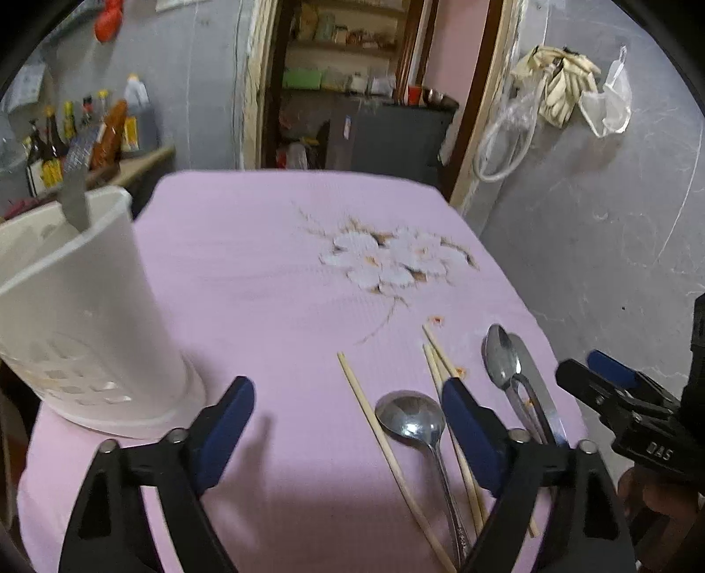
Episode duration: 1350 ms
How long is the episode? 1350 ms
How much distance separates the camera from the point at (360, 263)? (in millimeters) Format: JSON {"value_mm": 267}
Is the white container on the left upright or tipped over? The white container is standing upright.
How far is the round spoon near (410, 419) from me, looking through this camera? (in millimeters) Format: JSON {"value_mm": 152}
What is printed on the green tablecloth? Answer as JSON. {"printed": "flowers", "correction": "the tablecloth is pink, not green"}
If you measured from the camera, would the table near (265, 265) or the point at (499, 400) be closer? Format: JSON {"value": "point at (499, 400)"}
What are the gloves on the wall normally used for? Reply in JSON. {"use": "protecting the hands"}
